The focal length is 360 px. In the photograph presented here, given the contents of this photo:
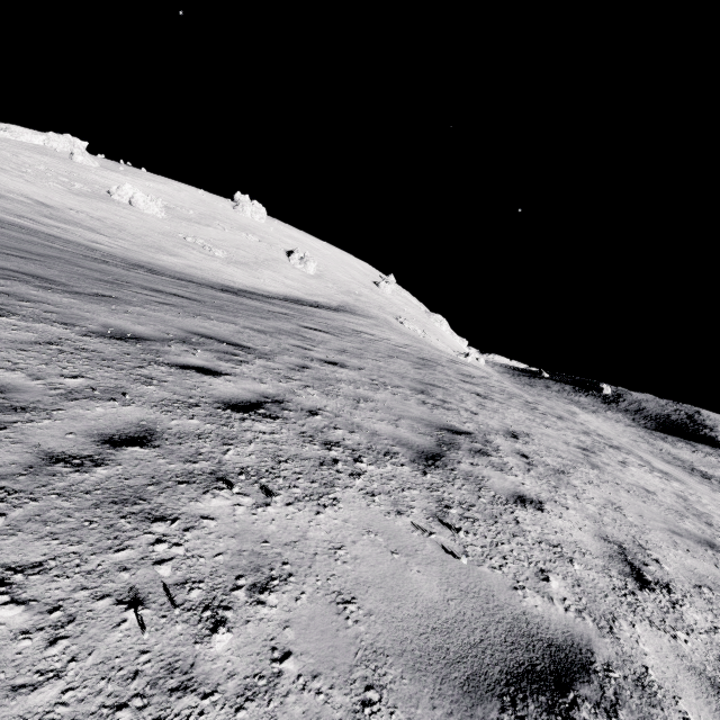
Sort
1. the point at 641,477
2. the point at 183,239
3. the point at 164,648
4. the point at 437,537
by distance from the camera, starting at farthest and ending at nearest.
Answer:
the point at 183,239, the point at 641,477, the point at 437,537, the point at 164,648

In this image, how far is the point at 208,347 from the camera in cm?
559

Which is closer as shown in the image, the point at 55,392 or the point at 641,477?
the point at 55,392

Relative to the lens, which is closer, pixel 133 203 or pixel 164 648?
pixel 164 648

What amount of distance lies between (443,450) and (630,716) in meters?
3.02

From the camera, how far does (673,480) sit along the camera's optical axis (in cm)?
1233

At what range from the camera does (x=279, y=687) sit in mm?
1334

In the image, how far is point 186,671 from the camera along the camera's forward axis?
128cm

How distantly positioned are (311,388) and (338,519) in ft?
9.91

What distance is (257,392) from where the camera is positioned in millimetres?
4367

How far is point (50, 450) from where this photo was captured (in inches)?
82.8

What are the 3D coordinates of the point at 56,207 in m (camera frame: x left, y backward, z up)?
(29.11, -34.56, 14.64)

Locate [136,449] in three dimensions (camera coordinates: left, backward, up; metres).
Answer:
(1.49, -2.41, -0.60)

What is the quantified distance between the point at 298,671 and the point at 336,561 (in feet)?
2.17

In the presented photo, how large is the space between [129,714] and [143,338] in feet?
15.0

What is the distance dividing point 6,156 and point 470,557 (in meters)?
66.5

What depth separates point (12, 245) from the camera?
10.8 metres

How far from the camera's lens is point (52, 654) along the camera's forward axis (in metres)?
1.19

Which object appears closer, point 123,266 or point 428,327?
point 123,266

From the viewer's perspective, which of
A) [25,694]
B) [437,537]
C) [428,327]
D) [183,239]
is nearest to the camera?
[25,694]

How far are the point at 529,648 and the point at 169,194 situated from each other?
76.6 meters

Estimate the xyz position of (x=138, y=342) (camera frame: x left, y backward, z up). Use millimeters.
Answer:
(2830, -4609, 223)

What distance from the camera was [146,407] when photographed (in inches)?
119
